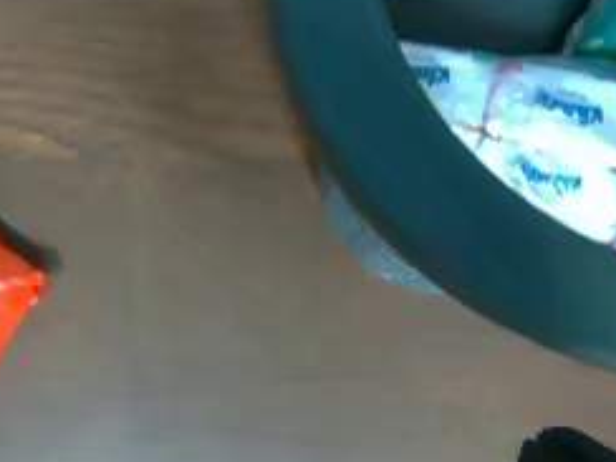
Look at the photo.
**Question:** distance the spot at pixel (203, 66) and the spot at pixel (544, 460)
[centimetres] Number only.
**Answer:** 35.3

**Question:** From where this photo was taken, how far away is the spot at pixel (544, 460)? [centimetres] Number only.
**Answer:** 9.8

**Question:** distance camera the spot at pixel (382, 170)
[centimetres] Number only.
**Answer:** 13.6

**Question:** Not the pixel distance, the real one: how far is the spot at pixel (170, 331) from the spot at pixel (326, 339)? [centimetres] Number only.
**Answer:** 7.5

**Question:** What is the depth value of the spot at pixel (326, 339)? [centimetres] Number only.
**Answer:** 40.9

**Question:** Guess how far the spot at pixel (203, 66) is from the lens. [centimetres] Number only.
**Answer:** 42.3

